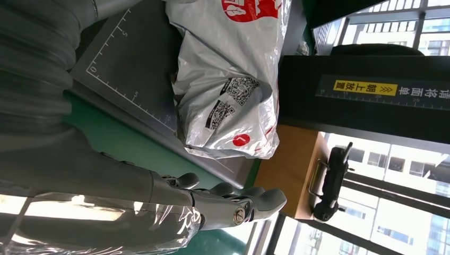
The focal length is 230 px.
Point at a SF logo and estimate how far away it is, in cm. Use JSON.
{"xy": [244, 10], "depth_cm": 19.6}
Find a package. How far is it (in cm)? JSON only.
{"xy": [232, 29], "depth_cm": 20.0}
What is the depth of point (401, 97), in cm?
32.4
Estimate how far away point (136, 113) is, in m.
0.209
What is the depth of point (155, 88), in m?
0.221
